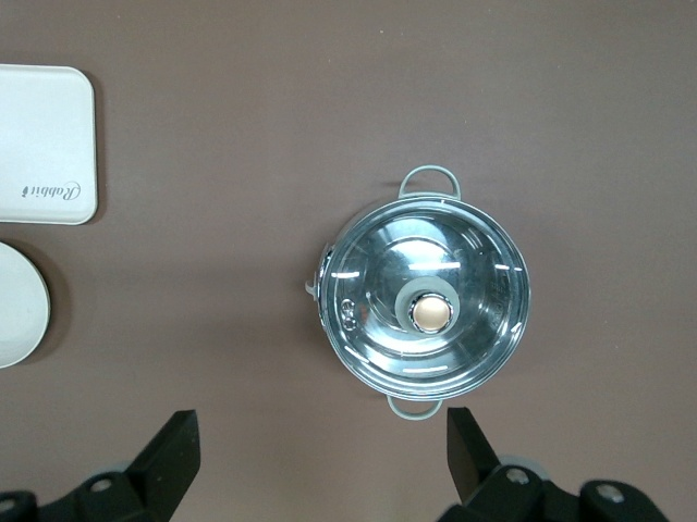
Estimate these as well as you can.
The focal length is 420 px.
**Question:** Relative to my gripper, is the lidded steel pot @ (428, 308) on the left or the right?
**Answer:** Right.

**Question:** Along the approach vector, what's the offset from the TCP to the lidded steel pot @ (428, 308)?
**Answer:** 10.6 in.

